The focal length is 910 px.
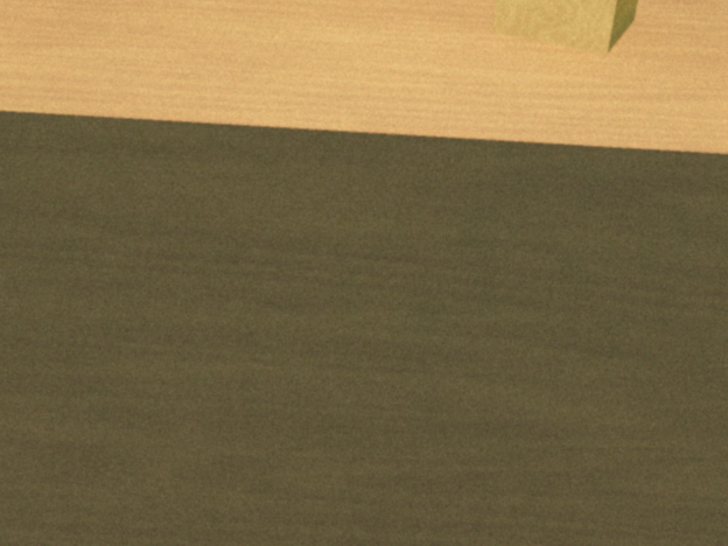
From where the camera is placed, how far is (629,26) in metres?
0.302

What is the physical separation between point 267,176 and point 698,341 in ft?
0.427

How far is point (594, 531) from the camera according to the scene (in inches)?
12.01

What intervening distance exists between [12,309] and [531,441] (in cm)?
16.0

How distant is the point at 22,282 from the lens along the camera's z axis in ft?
0.866

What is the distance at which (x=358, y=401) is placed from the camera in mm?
280

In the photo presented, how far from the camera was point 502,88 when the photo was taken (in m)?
0.255

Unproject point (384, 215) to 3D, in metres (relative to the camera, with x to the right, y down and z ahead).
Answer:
(0.005, -0.015, 0.242)

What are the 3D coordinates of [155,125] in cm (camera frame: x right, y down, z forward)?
(-5.2, -3.7, 23.3)

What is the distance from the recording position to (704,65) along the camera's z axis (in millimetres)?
274

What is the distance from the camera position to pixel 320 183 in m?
0.238

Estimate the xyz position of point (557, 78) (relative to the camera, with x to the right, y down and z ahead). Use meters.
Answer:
(0.056, -0.056, 0.262)

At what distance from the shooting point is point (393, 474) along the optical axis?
0.972ft

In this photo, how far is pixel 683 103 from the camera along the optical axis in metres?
0.250
